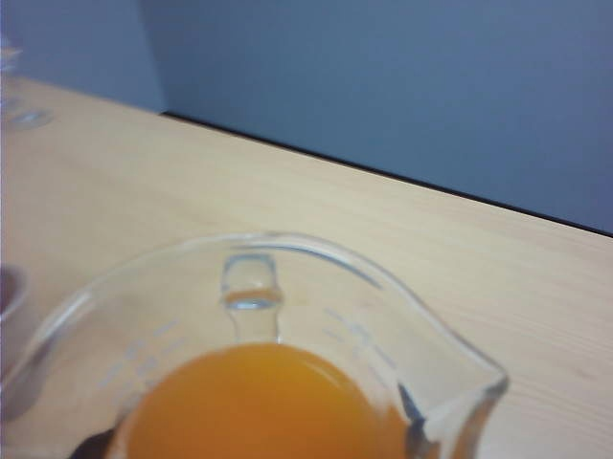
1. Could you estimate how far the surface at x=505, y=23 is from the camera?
121.3cm from the camera.
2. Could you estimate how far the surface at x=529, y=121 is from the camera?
133.9cm from the camera.
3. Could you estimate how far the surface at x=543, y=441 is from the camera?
28.5cm from the camera.
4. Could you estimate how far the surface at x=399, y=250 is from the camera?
43.9cm from the camera.
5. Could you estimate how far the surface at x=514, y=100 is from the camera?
132.5cm from the camera.
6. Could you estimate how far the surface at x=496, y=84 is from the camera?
132.8cm from the camera.
